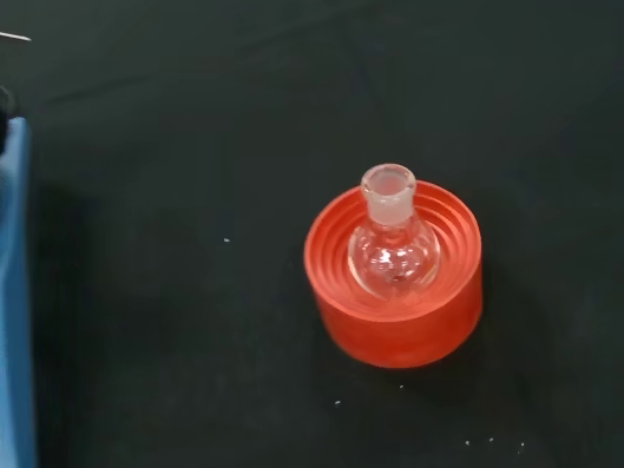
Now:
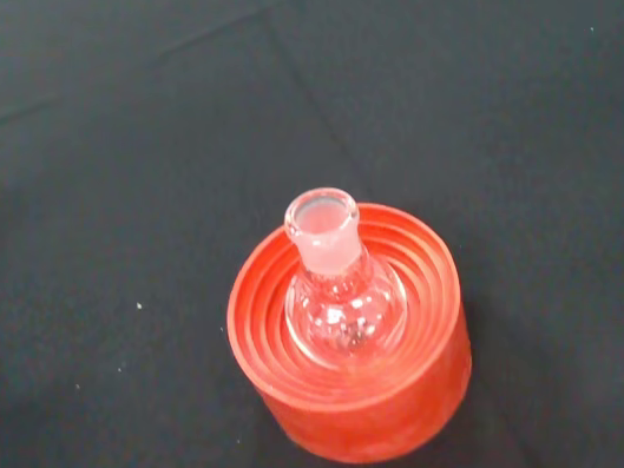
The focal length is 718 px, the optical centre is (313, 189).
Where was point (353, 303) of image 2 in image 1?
[400, 251]
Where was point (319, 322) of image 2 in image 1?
[373, 261]
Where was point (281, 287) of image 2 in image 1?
[346, 233]
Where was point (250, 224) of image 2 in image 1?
[319, 188]
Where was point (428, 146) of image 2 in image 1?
[468, 144]
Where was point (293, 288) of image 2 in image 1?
[355, 235]
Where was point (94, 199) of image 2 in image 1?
[194, 155]
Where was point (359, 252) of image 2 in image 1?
[410, 214]
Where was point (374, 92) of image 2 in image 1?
[429, 95]
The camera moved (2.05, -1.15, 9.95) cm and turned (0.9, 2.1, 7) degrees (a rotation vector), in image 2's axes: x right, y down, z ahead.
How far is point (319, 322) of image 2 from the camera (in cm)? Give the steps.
Same point in image 1: (373, 261)
Lens distortion: small
With the camera's turn undone = (373, 261) rotated by (-0.9, -2.1, -7) degrees = (356, 266)
Disparity in y = 266 - 322 = -56 px
Pixels from centre = 266 - 189 = 77 px
Depth = (focal length · move down - pixels from centre · move ahead) / disparity = (718 · (-1.15) - 77 · 9.95) / (-56) = (-825.7 - 766.15) / (-56) = -1591.85 / (-56) = 28.4 cm
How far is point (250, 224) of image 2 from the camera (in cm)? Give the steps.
Same point in image 1: (319, 188)
Lens distortion: small
With the camera's turn undone = (319, 188) rotated by (-0.9, -2.1, -7) degrees = (293, 200)
Disparity in x = 293 - 250 = 43 px
Pixels from centre = 293 - 313 = -20 px
Depth = (focal length · move right - pixels from centre · move ahead) / disparity = (718 · 2.05 - (-20) · 9.95) / 43 = (1471.9 - (-199)) / 43 = 1670.9 / 43 = 38.9 cm
